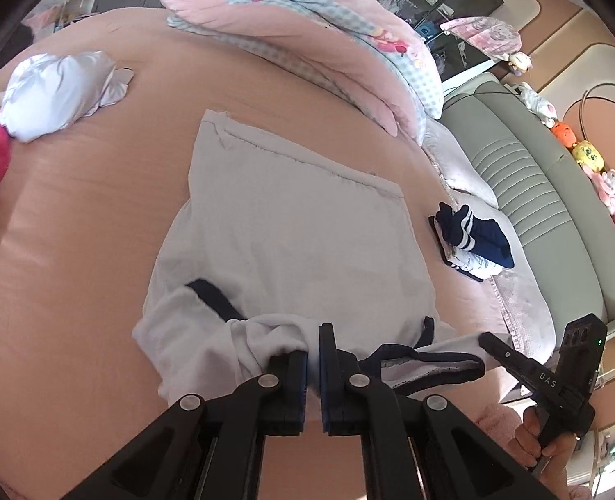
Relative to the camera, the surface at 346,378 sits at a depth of eight centimetres.
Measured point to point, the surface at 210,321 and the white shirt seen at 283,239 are thirteen centimetres apart.
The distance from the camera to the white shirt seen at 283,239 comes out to twenty-seven centimetres.
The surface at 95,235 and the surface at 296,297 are twenty centimetres apart.
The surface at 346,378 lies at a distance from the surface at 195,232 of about nineteen centimetres.
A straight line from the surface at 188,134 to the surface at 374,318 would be thirty-three centimetres long.
